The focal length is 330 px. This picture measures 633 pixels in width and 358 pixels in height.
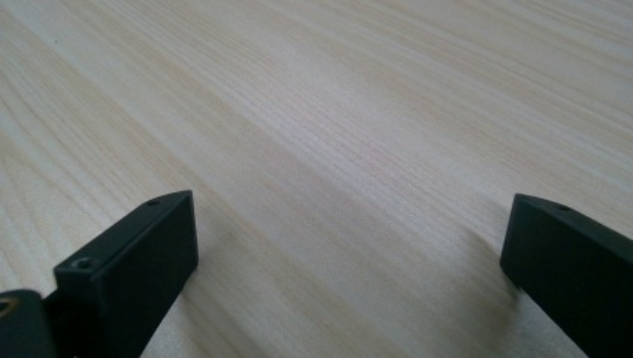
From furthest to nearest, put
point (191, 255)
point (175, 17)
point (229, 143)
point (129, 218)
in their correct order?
point (175, 17) → point (229, 143) → point (191, 255) → point (129, 218)

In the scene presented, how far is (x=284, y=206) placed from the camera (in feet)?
0.350

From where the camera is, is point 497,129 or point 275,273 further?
point 497,129

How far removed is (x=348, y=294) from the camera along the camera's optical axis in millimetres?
94

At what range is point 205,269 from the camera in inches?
3.84

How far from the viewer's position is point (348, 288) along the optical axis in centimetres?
9.5

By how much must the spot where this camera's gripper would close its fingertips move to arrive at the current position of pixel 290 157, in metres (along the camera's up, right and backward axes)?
(0.014, -0.018, -0.003)

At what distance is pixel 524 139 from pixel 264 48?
0.358 feet

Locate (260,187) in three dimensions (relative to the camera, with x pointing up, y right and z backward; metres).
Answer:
(-0.003, -0.019, -0.110)

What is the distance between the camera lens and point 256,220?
10.4 centimetres

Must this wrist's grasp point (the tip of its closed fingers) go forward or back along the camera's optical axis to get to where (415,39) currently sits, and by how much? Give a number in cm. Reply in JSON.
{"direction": "forward", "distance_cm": 3.0}

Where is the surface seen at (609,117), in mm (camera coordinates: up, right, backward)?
(24, 112, -123)

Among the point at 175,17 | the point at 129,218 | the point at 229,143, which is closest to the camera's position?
the point at 129,218

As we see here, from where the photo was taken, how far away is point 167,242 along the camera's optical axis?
68 millimetres

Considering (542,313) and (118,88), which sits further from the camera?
(118,88)

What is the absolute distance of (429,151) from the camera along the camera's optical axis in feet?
0.382

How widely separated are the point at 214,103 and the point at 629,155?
0.153 m

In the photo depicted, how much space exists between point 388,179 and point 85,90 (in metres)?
0.123

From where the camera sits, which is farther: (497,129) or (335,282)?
(497,129)

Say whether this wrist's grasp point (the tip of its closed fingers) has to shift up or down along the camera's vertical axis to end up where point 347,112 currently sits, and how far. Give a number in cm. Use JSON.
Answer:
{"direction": "up", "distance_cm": 3.2}

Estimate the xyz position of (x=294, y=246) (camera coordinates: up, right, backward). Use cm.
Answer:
(-2.1, -0.7, -10.1)

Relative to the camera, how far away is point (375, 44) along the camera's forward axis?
141 mm

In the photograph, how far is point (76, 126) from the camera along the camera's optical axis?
0.121m

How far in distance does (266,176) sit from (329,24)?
0.081m

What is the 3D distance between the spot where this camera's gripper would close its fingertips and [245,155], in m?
0.037

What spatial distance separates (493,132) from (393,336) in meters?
0.082
